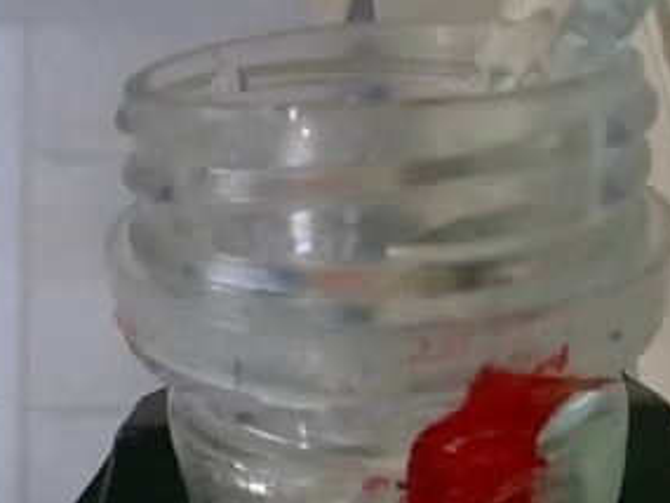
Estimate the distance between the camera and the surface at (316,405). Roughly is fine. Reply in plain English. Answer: In camera coordinates, the surface at (316,405) has a depth of 6 cm.
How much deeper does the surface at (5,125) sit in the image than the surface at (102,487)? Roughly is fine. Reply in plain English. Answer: Subtracting the depth of the surface at (102,487) from that of the surface at (5,125) gives 66 cm.
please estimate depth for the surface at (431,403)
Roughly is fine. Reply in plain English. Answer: The camera's distance to the surface at (431,403) comes out to 6 cm.
